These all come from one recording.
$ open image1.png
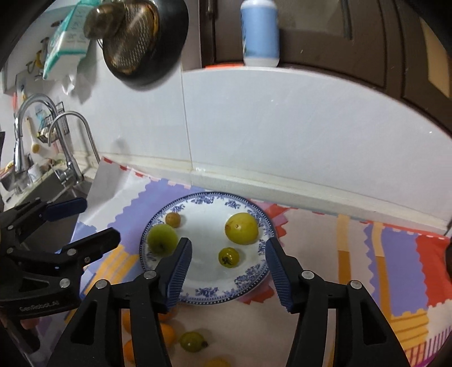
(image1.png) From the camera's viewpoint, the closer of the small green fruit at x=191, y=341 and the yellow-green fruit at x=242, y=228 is the small green fruit.
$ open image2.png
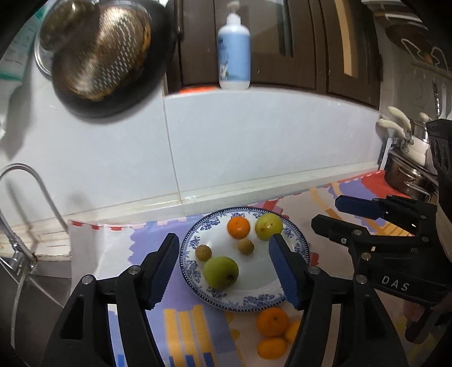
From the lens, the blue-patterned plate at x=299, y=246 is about 271 millimeters away.
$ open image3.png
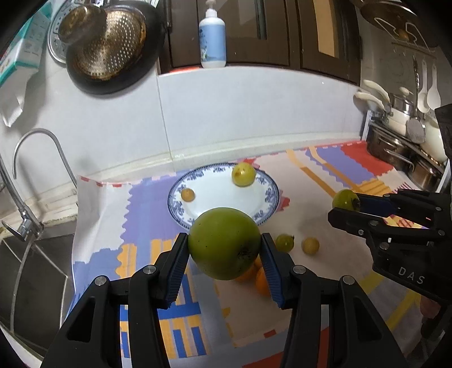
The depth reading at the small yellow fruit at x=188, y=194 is 329 millimeters.
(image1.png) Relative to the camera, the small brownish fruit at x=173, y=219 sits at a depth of 284 millimeters.
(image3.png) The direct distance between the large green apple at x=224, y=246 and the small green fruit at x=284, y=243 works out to 161 millimeters.
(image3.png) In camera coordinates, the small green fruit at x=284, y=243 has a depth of 226 millimeters.
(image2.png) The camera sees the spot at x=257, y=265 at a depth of 258 millimeters.
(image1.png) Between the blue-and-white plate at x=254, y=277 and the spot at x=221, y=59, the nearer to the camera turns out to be the blue-and-white plate at x=254, y=277.
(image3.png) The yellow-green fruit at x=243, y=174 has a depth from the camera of 340 millimeters.
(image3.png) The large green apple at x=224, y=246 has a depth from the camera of 95 millimeters.
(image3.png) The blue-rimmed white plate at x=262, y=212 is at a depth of 290 millimeters.
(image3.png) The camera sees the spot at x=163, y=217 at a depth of 310 millimeters.
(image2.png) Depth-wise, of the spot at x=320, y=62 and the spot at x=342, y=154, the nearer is the spot at x=320, y=62.
